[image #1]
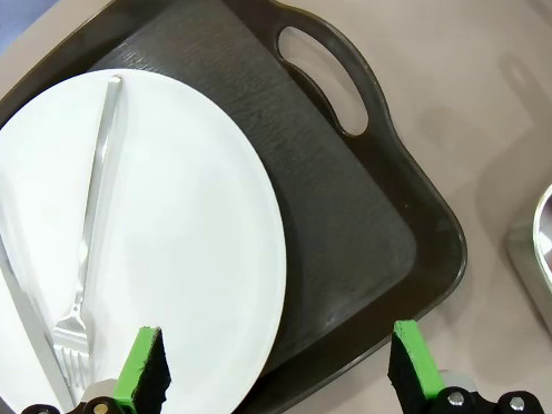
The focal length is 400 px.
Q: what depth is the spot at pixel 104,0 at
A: 0.290 m
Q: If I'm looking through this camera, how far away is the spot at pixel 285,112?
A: 0.253 m
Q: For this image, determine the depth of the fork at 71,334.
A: 0.243 m
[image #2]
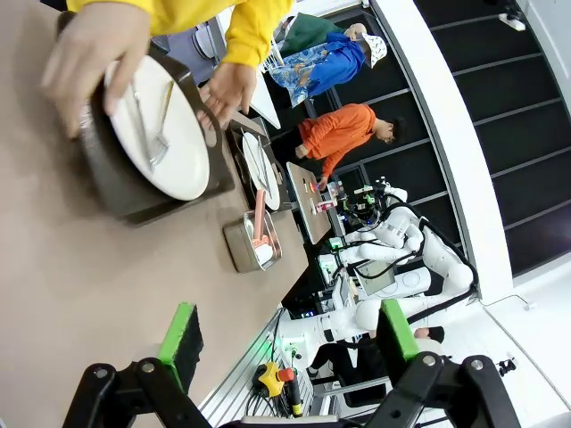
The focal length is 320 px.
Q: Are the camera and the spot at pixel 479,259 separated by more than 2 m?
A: yes
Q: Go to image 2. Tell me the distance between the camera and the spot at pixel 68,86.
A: 0.240 m
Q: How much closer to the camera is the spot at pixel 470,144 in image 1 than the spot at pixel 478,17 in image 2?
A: 3.072 m
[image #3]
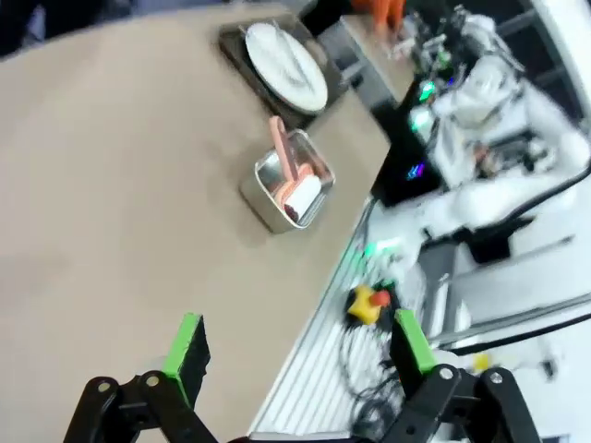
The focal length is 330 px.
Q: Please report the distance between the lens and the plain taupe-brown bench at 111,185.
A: 0.372 m
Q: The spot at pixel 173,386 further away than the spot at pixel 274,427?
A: no
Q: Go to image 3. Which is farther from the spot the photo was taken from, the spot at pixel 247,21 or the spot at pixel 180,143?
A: the spot at pixel 247,21
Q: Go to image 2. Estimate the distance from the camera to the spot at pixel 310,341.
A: 1.081 m
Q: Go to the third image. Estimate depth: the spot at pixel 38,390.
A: 0.239 m
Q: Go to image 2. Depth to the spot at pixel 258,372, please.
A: 0.864 m
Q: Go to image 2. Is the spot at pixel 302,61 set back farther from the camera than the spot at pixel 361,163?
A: no
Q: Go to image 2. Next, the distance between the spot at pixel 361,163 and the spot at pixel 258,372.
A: 3.871 m
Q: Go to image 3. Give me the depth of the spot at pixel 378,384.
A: 0.824 m
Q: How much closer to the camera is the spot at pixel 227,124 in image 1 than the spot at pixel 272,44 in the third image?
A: 0.494 m
